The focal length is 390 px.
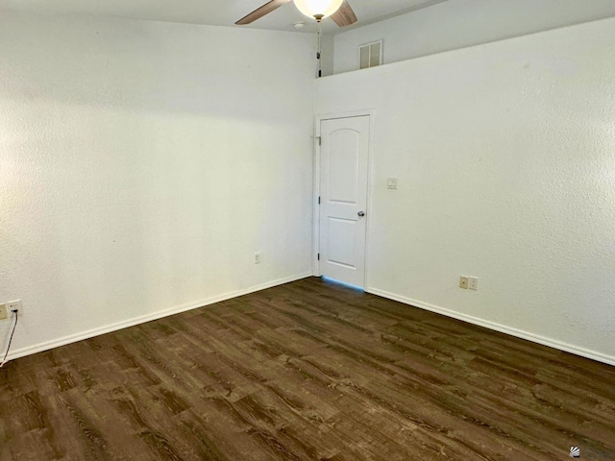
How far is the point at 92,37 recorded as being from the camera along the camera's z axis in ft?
10.1

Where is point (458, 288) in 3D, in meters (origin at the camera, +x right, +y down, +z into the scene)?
(1.43, 0.55, 3.69)

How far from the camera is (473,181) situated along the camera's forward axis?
11.4ft

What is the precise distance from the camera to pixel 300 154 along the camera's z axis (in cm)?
467

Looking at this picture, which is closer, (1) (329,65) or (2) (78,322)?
(2) (78,322)

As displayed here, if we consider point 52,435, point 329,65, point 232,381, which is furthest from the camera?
point 329,65

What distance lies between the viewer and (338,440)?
6.92ft

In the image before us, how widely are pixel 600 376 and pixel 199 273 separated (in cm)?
345

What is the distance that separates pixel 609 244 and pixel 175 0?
12.0 ft

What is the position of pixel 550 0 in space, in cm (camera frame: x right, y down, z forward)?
(197, -187, 316)

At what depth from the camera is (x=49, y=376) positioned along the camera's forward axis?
9.00ft

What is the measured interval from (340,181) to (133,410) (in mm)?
3104

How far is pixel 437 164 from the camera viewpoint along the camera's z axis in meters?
3.68

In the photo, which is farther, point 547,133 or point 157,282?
point 157,282

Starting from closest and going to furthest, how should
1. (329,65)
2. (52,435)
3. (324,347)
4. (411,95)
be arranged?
1. (52,435)
2. (324,347)
3. (411,95)
4. (329,65)

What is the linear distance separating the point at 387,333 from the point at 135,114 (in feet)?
9.52

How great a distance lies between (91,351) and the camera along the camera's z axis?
309cm

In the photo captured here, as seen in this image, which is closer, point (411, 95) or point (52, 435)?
point (52, 435)

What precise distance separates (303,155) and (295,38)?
1.29m

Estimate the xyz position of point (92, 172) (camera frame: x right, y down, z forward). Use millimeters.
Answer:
(-1770, -479, 3207)

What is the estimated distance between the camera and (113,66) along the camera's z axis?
10.5 ft

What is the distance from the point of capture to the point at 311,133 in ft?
15.5

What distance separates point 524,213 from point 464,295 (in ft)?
3.03
